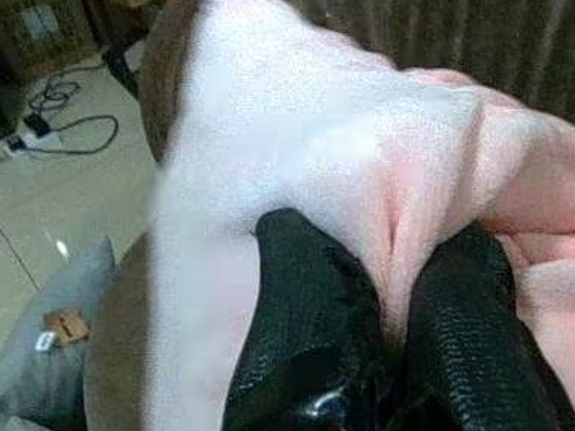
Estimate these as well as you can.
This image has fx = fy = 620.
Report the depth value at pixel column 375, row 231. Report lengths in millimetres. 77 millimetres
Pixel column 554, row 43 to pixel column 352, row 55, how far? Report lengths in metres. 0.504 metres
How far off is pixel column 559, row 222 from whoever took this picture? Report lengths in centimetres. 11.0 centimetres
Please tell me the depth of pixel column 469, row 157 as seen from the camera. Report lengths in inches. 3.4 inches
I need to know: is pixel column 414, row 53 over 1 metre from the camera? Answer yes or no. no
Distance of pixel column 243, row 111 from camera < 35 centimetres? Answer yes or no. yes
